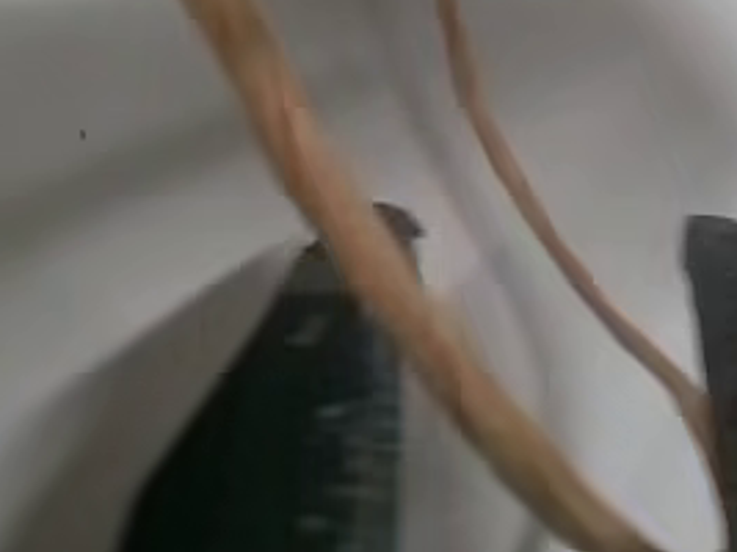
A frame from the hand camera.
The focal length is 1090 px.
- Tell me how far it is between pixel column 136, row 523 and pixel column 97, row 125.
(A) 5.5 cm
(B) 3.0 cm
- A
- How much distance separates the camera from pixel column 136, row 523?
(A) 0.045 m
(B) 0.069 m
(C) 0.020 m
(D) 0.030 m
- B
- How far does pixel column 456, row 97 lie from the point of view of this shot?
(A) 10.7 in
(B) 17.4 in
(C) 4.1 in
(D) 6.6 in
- D
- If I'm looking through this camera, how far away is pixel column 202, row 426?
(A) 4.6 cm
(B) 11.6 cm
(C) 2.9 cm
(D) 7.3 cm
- D
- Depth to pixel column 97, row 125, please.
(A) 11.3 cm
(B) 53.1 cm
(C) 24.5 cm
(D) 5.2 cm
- A
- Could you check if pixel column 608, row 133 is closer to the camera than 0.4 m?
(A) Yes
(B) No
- A
